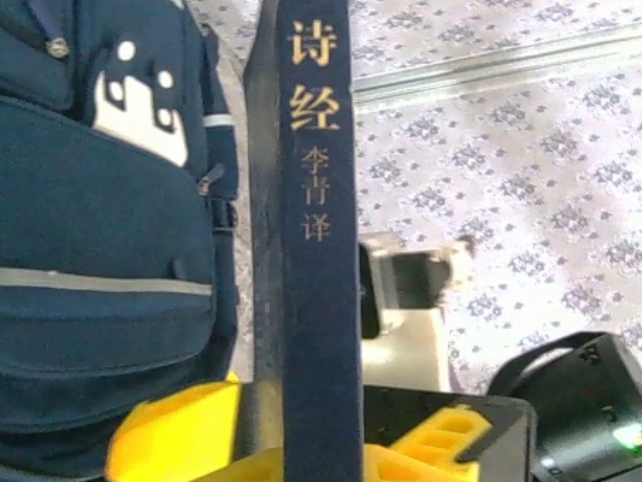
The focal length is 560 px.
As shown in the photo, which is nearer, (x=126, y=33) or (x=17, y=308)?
(x=17, y=308)

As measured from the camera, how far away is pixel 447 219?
2.744ft

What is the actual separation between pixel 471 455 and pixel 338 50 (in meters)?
0.120

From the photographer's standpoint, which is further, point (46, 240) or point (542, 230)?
point (542, 230)

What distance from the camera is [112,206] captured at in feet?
1.232

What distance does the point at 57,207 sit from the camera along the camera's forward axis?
12.92 inches

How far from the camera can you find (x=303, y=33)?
0.062m

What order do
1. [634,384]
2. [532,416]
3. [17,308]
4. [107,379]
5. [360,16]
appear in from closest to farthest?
[532,416], [634,384], [17,308], [107,379], [360,16]

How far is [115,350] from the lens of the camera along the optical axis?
345 mm

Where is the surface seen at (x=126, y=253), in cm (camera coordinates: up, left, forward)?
(-0.8, 13.3, 37.9)

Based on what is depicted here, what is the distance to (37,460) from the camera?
0.285 m

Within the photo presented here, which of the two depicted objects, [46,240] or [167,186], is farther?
[167,186]

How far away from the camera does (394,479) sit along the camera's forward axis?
7.6 cm

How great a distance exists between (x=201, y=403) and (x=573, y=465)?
0.163 m

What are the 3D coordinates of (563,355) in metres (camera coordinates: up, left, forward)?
(-0.054, -0.114, 0.259)

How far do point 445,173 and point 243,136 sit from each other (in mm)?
314

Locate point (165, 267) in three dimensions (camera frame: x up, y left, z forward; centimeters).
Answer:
(-2.0, 11.7, 41.5)

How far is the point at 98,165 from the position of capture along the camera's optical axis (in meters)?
0.370

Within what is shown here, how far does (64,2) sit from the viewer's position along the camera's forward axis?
37.6 cm

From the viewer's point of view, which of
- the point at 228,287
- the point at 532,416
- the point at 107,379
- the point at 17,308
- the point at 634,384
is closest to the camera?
the point at 532,416

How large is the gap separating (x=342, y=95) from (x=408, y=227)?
80.1cm

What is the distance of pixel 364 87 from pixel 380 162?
0.122 m

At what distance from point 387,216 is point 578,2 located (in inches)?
14.98
